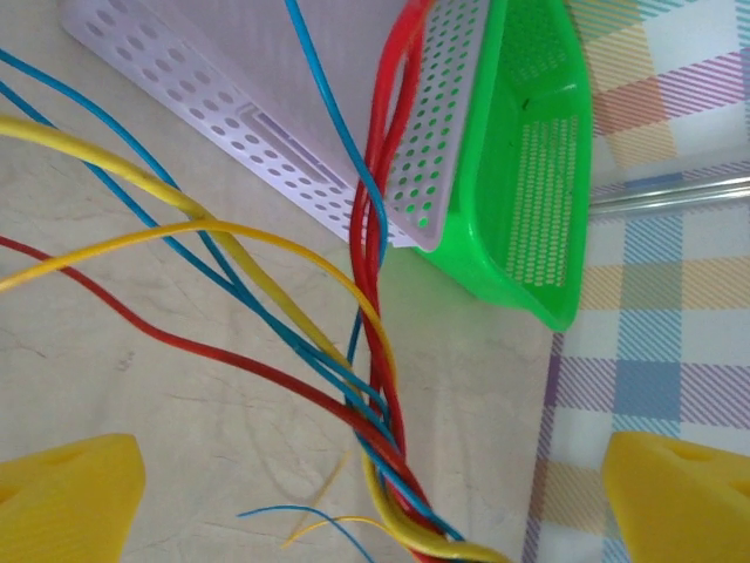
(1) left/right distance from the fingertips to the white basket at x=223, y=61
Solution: Left: 3 inches
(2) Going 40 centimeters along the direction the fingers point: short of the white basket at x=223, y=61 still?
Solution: No
